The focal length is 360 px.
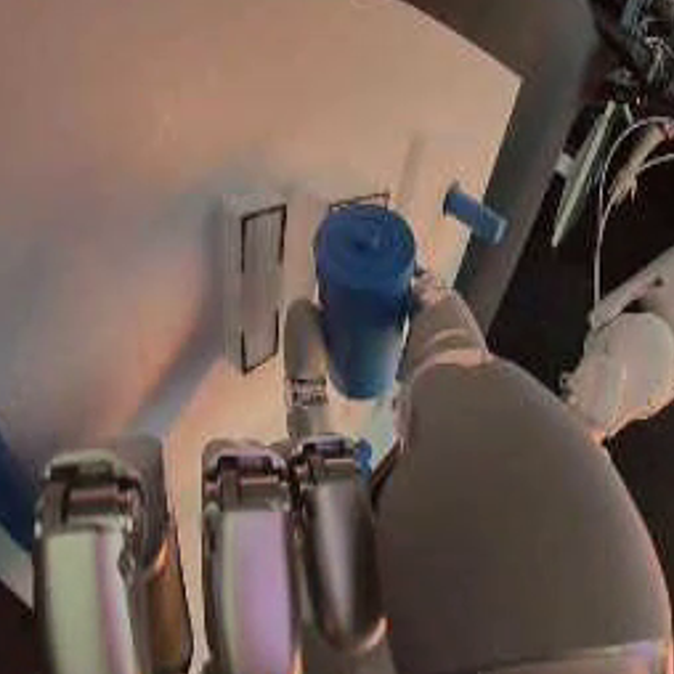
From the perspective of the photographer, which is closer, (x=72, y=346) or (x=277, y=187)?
(x=72, y=346)

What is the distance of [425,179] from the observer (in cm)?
21.4

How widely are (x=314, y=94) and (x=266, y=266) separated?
5.5cm

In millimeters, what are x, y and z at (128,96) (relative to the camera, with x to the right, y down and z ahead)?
(-54, -50, 79)

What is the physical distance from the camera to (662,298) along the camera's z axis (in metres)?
0.28

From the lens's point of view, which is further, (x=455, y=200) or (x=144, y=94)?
(x=455, y=200)

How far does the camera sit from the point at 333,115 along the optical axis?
13.7cm

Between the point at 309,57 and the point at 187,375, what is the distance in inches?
4.10

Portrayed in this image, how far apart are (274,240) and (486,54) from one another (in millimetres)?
189

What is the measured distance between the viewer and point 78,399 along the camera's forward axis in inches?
3.90

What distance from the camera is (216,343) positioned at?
0.14 meters

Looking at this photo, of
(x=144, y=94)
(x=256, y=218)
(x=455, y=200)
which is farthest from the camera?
(x=455, y=200)

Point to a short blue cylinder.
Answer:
(362, 290)

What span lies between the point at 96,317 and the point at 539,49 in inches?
14.68

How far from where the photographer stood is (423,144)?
195 mm

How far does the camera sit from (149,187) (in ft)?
0.31

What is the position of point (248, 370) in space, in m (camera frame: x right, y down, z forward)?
(-0.037, 0.010, 0.147)

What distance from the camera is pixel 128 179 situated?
89mm
